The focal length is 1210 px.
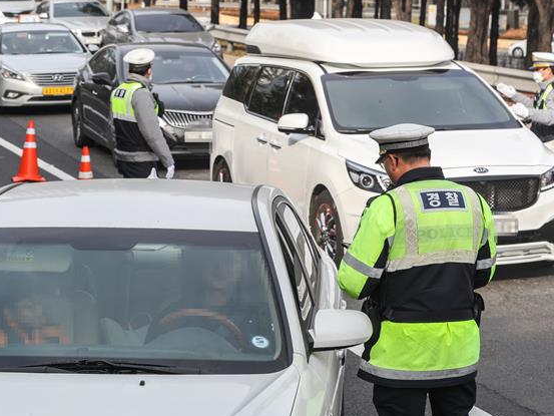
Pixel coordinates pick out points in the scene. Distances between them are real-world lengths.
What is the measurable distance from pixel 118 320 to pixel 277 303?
24.2 inches

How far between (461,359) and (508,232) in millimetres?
5112

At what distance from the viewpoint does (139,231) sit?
490cm

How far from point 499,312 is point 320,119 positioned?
2.43m

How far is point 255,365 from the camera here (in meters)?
4.43

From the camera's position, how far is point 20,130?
67.4 ft

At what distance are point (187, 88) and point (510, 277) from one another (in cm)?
798

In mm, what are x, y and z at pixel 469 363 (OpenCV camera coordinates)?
(770, 622, 4851)

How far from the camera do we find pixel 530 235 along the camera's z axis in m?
9.94

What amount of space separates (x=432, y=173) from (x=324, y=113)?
5.65 meters

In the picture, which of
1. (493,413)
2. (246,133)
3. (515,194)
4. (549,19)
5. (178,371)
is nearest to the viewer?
(178,371)

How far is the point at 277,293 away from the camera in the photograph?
4707 millimetres

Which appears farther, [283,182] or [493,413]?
[283,182]

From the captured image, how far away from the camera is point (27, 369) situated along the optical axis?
438cm

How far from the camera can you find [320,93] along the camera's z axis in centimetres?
1073

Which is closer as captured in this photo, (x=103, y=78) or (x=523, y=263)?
(x=523, y=263)

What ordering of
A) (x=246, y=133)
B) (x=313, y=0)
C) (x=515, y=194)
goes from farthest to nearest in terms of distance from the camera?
(x=313, y=0), (x=246, y=133), (x=515, y=194)

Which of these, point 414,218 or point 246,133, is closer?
point 414,218

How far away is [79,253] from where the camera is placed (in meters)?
4.85

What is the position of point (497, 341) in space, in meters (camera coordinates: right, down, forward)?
(1.55, 0.94, 8.52)

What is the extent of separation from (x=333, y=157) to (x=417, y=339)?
17.8 feet

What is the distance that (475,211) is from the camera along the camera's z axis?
4922 mm

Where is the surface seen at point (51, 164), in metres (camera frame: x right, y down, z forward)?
(-3.12, -0.60, 16.83)
